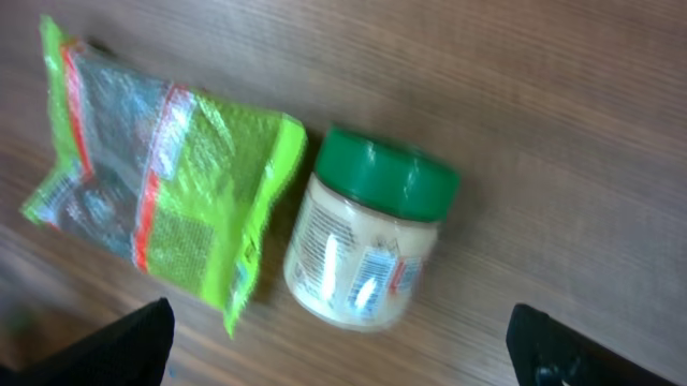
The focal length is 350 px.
Along the gripper's own axes, the jar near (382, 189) is offset from the fingertips by 17 millimetres right, 13 millimetres up and 58 millimetres forward.
From the fingertips, the distance to the green packet comes to 155 millimetres.
